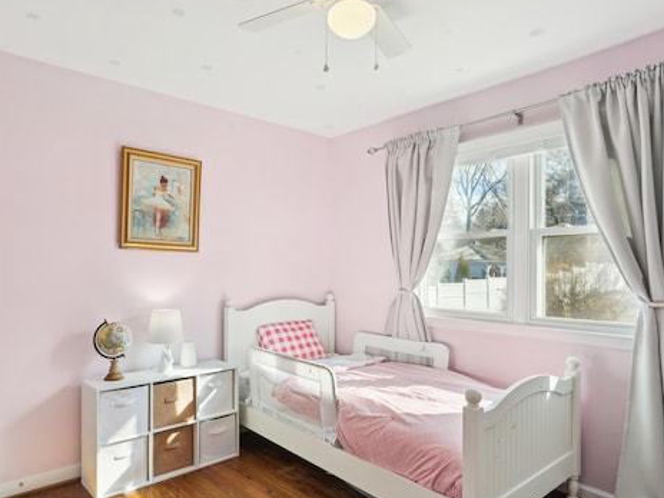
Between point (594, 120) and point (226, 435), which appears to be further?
point (226, 435)

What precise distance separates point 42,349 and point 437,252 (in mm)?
2607

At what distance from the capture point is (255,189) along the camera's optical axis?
3.42 meters

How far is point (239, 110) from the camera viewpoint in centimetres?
326

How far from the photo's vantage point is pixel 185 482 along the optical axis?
97.5 inches

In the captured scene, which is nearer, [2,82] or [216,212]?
[2,82]

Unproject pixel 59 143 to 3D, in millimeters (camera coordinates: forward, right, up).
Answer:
(2490, -1583, 607)

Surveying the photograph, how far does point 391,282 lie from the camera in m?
3.40

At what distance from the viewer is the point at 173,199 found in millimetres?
2919

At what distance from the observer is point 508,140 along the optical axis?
9.03 ft

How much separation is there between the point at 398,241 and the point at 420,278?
1.07 ft

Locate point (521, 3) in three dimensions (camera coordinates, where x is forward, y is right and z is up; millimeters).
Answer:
(2013, 828, 1073)

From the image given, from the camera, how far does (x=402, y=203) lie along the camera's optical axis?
324 cm

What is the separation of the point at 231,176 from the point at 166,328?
1.25 meters

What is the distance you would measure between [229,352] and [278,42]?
205cm

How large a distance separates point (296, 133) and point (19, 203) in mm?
2112

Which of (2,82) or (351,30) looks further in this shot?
(2,82)

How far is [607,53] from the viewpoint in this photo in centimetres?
240

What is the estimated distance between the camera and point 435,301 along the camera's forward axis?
3.20 m

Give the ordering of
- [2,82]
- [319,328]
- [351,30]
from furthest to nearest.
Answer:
[319,328] > [2,82] > [351,30]

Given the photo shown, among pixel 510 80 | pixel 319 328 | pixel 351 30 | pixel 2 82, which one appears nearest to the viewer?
pixel 351 30

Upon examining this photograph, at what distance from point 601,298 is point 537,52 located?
137 centimetres

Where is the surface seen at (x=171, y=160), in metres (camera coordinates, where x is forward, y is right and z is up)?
(2.89, -1.08, 0.58)
